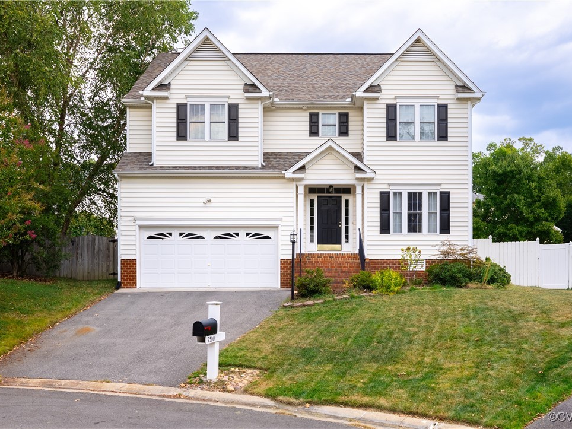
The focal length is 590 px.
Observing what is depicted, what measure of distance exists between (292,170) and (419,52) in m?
6.14

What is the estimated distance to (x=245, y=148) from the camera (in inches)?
802

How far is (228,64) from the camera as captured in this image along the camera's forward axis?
20.5 m

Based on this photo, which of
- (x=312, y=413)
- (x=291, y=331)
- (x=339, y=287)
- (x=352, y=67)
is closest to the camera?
(x=312, y=413)

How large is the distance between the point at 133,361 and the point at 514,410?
7.06m

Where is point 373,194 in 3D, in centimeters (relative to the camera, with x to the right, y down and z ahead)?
(303, -70, 2022)

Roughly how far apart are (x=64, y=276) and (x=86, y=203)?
3976mm

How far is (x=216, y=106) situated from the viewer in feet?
67.3

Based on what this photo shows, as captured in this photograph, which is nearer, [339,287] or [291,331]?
[291,331]

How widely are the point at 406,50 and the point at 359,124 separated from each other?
3.11m

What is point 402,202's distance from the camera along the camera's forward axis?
66.5 feet

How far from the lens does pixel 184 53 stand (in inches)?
796

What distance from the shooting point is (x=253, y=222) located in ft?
65.0

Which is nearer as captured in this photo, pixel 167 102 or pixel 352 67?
pixel 167 102

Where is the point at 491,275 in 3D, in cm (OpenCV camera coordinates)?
(650, 194, 1854)

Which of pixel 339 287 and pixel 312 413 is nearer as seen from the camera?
pixel 312 413

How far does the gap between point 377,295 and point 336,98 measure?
8.23 m

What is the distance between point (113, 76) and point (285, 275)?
40.0ft

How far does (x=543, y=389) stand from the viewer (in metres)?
8.44

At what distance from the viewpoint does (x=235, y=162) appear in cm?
2035

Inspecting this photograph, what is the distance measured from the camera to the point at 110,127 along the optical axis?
25.9 meters

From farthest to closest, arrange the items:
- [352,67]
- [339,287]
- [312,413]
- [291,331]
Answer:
1. [352,67]
2. [339,287]
3. [291,331]
4. [312,413]

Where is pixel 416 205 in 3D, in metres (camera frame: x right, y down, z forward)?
(4.55, -0.31, 20.31)
